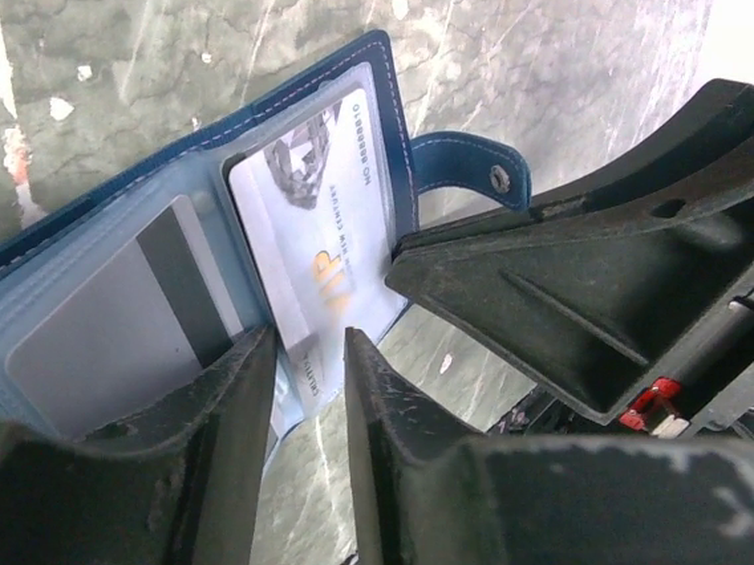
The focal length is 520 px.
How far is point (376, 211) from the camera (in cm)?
16.7
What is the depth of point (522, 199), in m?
0.17
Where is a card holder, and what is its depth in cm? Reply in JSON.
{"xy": [59, 334], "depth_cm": 10.0}
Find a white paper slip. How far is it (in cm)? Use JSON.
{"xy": [307, 194], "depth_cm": 13.9}
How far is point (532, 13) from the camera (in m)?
0.23
